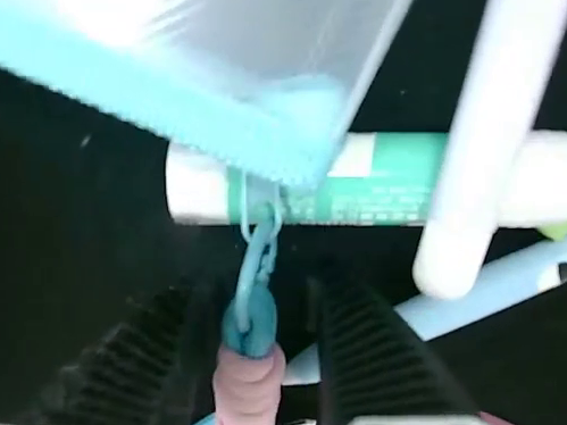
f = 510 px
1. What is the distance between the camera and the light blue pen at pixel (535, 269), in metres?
0.116
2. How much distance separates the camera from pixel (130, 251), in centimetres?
12.5
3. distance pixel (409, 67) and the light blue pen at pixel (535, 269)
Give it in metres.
0.053
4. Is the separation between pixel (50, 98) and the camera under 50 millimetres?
No
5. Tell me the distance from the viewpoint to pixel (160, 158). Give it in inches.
4.5
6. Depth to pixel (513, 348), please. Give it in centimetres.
13.9
